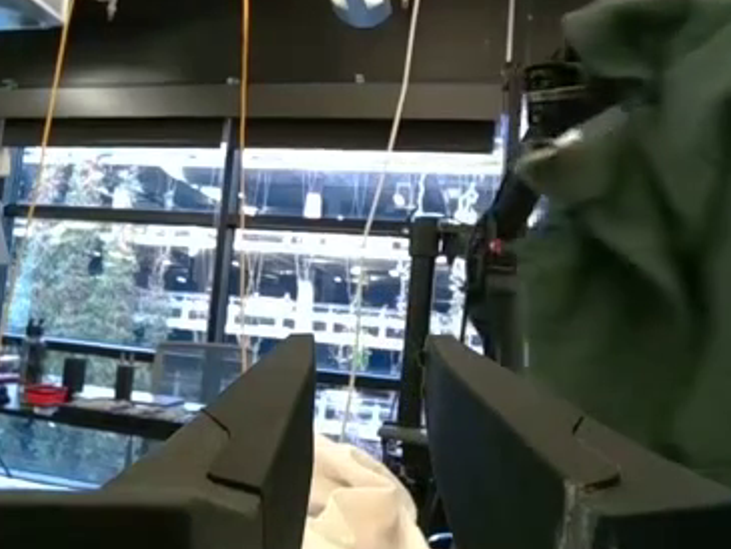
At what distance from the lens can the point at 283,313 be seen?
12.128 ft

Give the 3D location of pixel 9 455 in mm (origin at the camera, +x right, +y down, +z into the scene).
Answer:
(-2281, 1162, 3947)

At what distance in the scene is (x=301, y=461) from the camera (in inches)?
3.26

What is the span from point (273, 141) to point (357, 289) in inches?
38.72

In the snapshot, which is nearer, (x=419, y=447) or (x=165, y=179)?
(x=419, y=447)

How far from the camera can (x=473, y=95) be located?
346.7cm

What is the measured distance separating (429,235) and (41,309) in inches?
137.06

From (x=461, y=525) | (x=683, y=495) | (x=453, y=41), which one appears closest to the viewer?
(x=683, y=495)

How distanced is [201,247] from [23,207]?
1.287 metres

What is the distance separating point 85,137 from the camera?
3929 mm

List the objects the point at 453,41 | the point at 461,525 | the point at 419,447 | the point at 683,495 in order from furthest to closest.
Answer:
the point at 453,41 → the point at 419,447 → the point at 461,525 → the point at 683,495

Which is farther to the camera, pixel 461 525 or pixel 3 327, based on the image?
pixel 3 327

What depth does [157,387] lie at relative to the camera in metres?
3.043

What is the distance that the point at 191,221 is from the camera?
380.5 centimetres

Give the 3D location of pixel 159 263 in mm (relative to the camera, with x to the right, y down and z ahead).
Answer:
(-1265, -68, 3851)

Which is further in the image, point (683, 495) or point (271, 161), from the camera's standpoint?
point (271, 161)

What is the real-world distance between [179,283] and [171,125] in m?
0.975

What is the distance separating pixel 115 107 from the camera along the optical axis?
3.818 m

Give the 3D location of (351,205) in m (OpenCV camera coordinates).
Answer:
(-0.089, -0.388, 3.625)

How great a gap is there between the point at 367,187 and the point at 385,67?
0.669m

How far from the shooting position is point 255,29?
3704 mm

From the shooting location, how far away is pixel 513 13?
11.312 feet

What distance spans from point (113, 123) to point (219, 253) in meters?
1.113
